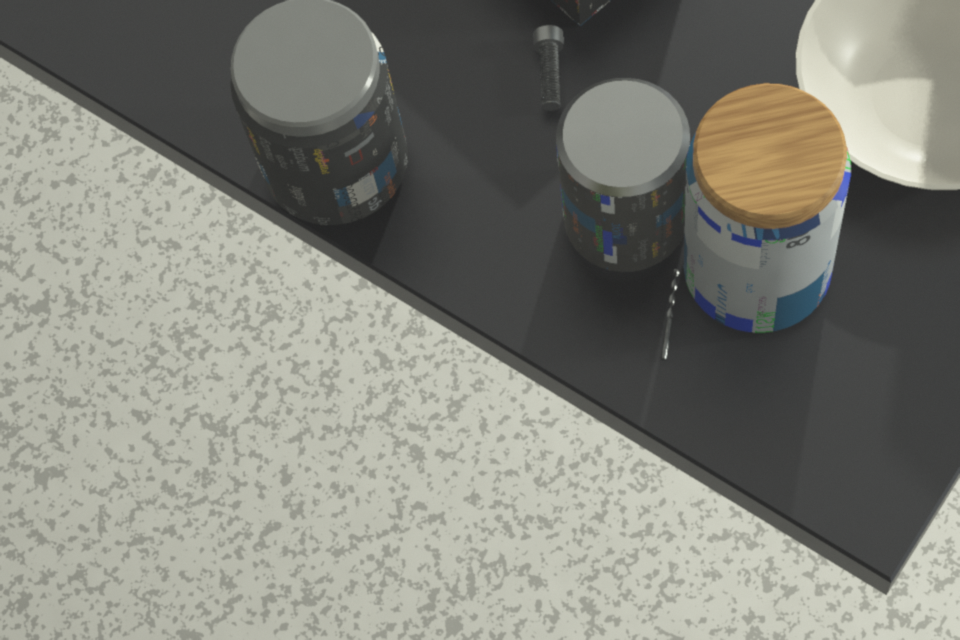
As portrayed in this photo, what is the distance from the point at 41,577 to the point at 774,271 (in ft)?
3.477

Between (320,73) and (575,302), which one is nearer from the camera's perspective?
(320,73)

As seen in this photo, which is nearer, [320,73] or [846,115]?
[320,73]

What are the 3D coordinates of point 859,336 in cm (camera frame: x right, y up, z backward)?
(22.0, -1.0, -119.0)

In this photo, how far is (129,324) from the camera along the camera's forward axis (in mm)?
2050

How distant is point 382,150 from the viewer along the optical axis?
119.1cm

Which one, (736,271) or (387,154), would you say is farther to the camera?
(387,154)

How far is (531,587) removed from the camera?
1.913 metres

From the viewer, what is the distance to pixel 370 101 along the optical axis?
1.149 metres

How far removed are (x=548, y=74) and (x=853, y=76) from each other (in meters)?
0.186

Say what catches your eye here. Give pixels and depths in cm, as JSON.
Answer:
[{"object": "can", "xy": [623, 173], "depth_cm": 112.1}]

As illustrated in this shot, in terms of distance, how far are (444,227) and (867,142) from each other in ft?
0.848

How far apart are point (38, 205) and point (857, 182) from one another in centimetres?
111.4

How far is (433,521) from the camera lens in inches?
76.59

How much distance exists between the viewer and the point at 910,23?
125.8 cm

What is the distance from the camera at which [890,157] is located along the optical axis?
1.222 metres

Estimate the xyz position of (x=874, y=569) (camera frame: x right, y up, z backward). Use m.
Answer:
(0.219, -0.138, -1.138)

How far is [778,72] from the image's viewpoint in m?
1.261
